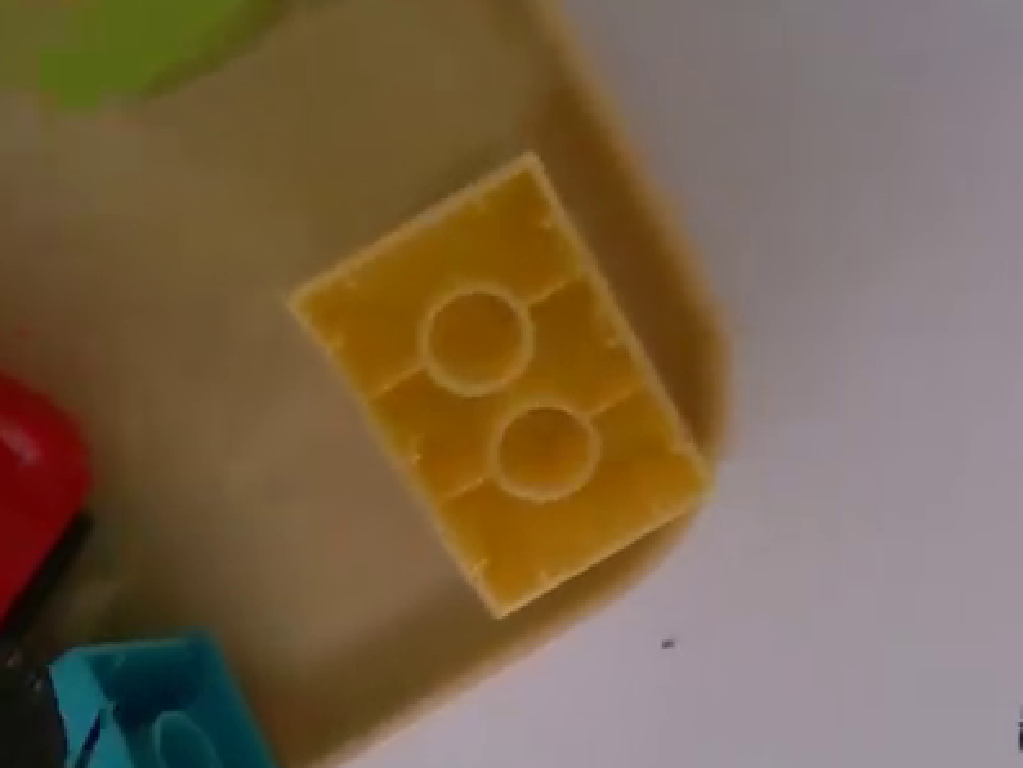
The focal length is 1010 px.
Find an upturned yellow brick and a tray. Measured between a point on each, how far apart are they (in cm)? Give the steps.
Upturned yellow brick: at (506, 398), depth: about 12.3 cm
Tray: at (529, 3), depth: about 12.7 cm
Offset in the image plane: about 5.0 cm
Depth offset = 12.7 - 12.3 = 0.4 cm
Straight-line distance = sqrt(offset in the image plane^2 + depth offset^2) = sqrt(5.0^2 + 0.4^2) = 5.0 cm
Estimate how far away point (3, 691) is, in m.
0.086
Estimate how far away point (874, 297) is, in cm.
15.0
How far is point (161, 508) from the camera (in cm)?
14.1
